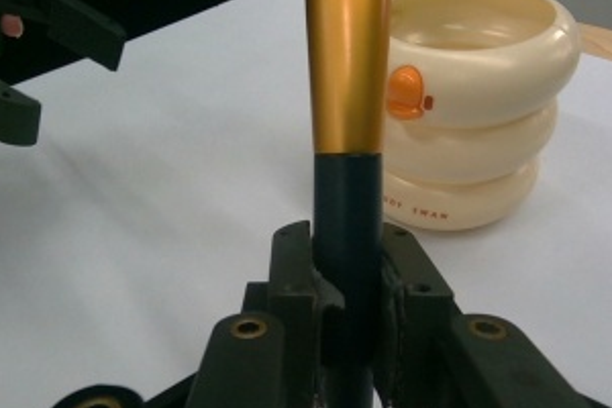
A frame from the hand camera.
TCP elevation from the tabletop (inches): 3.8
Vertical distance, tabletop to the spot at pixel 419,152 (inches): 2.2
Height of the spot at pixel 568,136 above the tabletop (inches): 0.0
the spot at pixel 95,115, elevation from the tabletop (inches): 0.0
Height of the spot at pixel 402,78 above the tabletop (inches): 3.6
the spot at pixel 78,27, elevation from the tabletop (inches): 4.0
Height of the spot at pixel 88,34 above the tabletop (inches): 3.9
